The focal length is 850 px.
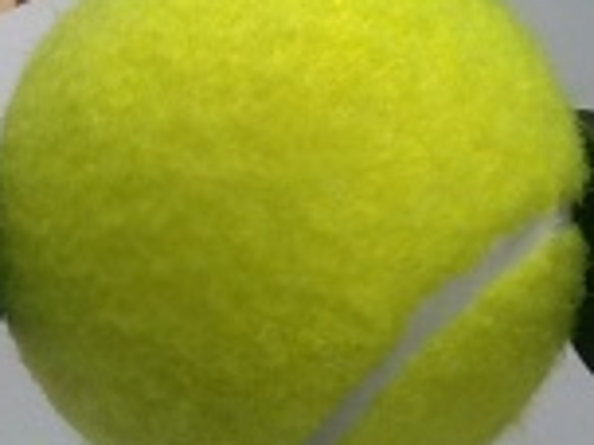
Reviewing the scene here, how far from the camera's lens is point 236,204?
80 millimetres

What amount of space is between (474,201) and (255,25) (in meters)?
0.027

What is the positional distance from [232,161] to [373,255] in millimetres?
16

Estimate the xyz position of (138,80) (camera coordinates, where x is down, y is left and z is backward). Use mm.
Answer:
(-14, 16, -84)

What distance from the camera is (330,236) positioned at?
80 mm

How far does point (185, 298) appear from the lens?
0.082 meters

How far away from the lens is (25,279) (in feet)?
0.300

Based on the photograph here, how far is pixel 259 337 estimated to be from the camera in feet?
0.266

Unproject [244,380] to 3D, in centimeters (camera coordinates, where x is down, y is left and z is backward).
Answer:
(1.6, 0.5, -8.3)

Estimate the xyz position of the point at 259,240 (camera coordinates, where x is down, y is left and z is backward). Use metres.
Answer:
(0.002, 0.004, -0.080)

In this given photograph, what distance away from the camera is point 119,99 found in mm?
84

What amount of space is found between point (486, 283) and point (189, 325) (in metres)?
0.030

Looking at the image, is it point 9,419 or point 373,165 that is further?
point 9,419

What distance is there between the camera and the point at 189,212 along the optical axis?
3.19 inches

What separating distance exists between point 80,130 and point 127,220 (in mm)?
11

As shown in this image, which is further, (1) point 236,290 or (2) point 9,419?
(2) point 9,419

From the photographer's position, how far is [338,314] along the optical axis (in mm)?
81

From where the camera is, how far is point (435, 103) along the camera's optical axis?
0.084m

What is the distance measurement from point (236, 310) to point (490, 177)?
0.093ft
